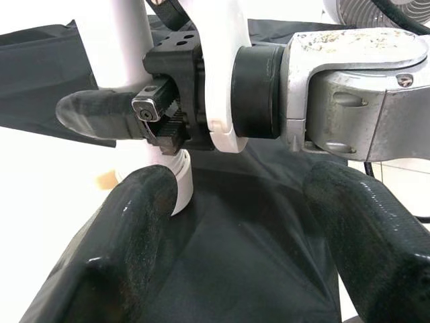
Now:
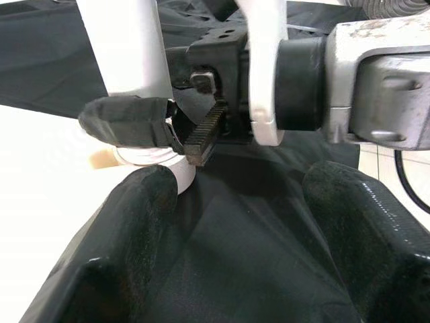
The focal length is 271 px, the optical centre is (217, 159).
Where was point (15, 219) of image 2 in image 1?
[25, 235]
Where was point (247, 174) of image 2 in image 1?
[239, 189]
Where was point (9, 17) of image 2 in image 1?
[23, 44]
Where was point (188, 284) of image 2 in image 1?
[181, 294]
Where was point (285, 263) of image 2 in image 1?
[271, 273]
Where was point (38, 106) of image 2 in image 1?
[48, 128]
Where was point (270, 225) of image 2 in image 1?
[259, 237]
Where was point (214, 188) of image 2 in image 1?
[208, 203]
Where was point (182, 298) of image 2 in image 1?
[175, 306]
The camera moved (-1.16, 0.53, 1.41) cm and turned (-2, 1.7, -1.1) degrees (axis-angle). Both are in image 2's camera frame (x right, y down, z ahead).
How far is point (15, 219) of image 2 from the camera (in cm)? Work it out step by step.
In image 1: (25, 235)
Lens distortion: small
With the camera's turn undone = (25, 235) rotated by (2, -1.7, 1.1) degrees = (13, 223)
Shift in y = 223 - 219 = 4 px, too small to triangulate
Depth ≈ 15.3 cm
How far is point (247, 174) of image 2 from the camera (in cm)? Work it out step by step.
In image 1: (239, 189)
Lens distortion: small
With the camera's turn undone = (239, 189) rotated by (2, -1.7, 1.1) degrees = (230, 180)
Shift in x = 230 - 247 = -17 px
Pixels from centre = 230 - 217 = 13 px
Depth = (focal length · move right - pixels from centre · move ahead) / shift = (271 · (-1.16) - 13 · 1.41) / (-17) = (-314.36 - 18.33) / (-17) = -332.69 / (-17) = 19.6 cm
